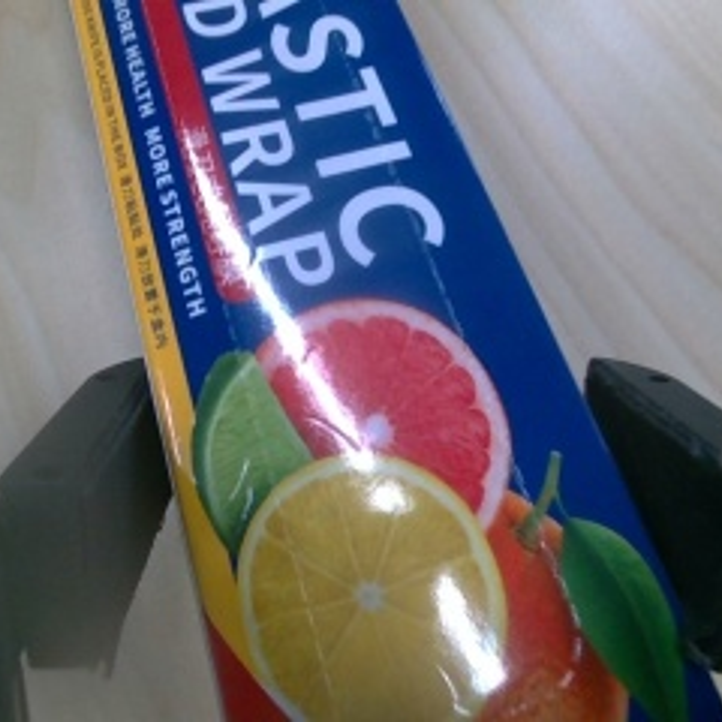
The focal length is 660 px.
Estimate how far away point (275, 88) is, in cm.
10.5
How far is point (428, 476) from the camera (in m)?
0.07
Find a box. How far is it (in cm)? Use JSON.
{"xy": [374, 419], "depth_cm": 7.0}
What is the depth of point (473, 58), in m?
0.17
